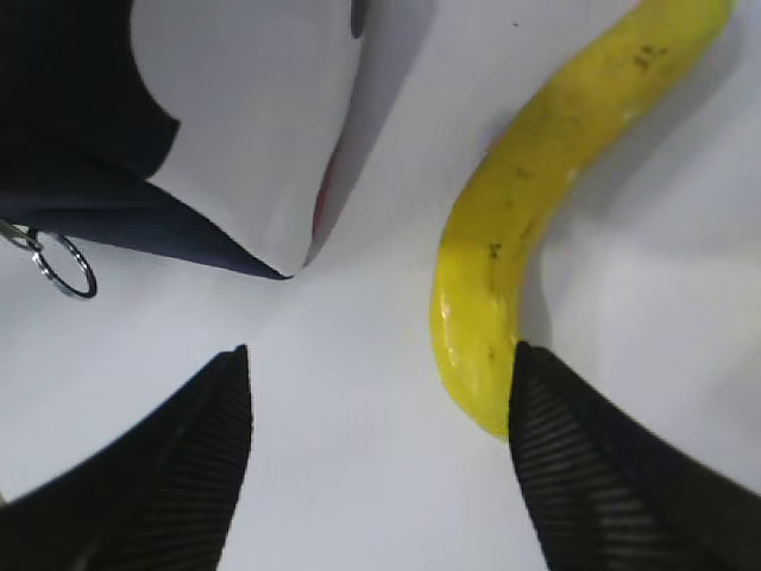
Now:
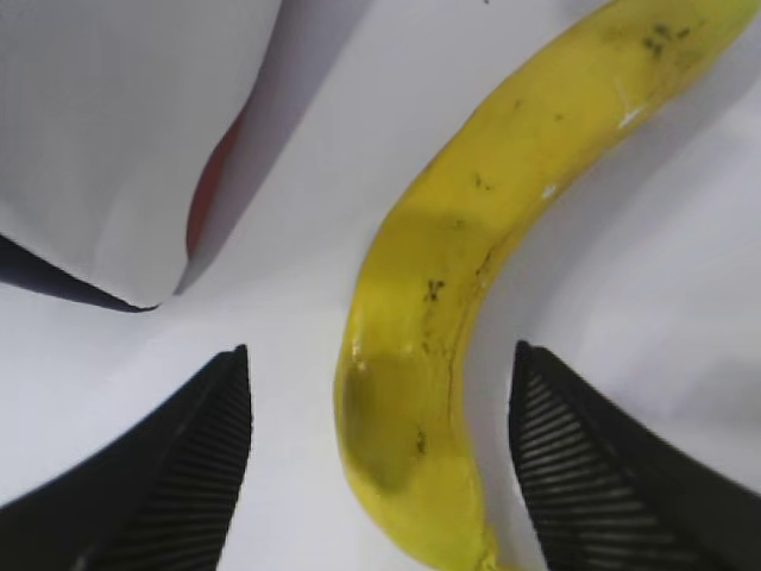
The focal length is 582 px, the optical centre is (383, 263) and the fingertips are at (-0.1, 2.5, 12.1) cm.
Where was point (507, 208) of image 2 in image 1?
[542, 190]
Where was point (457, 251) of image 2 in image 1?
[509, 222]
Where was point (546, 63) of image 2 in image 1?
[565, 82]
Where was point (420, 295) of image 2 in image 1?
[485, 255]
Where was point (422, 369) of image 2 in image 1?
[490, 304]
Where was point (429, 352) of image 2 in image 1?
[494, 293]
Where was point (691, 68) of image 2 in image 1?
[672, 74]
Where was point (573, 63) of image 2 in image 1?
[585, 81]
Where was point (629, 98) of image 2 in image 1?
[626, 103]
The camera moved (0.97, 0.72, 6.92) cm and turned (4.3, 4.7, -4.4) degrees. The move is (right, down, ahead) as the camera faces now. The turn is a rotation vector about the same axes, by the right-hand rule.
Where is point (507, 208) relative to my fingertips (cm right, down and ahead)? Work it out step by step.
Same point in image 1: (542, 190)
Lens distortion: small
Corrected for the turn = (542, 190) rotated by (-4.3, -4.7, 4.4) degrees = (494, 245)
Shift in y = 245 - 208 = 37 px
Pixels from centre = 245 - 263 = -18 px
Depth = (focal length * move down - pixels from centre * move ahead) / shift = (582 * 0.72 - (-18) * 6.92) / 37 = (419.04 - (-124.56)) / 37 = 543.6 / 37 = 14.7 cm
Right of the camera = (x - centre x) * depth / focal length = (507 - 383) * 14.7 / 582 = 3.1 cm
Down from the camera = (y - centre y) * depth / focal length = (208 - 263) * 14.7 / 582 = -1.4 cm
From the fingertips = (right, down, depth) - fingertips = (3.1, -1.4, 14.7) - (-0.1, 2.5, 12.1) = (3.2, -3.9, 2.6) cm
Would the fingertips close on that exact spot? no
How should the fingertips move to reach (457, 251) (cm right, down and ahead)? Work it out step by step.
Same point in image 1: (509, 222)
Lens distortion: small
Corrected for the turn = (509, 222) rotated by (-4.3, -4.7, 4.4) degrees = (461, 274)
Shift in y = 274 - 251 = 23 px
Pixels from centre = 274 - 263 = 11 px
Depth = (focal length * move down - pixels from centre * move ahead) / shift = (582 * 0.72 - 11 * 6.92) / 23 = (419.04 - 76.12) / 23 = 342.92 / 23 = 14.9 cm
Right of the camera = (x - centre x) * depth / focal length = (457 - 383) * 14.9 / 582 = 1.9 cm
Down from the camera = (y - centre y) * depth / focal length = (251 - 263) * 14.9 / 582 = -0.3 cm
From the fingertips = (right, down, depth) - fingertips = (1.9, -0.3, 14.9) - (-0.1, 2.5, 12.1) = (2.0, -2.8, 2.8) cm
Would the fingertips close on that exact spot? no
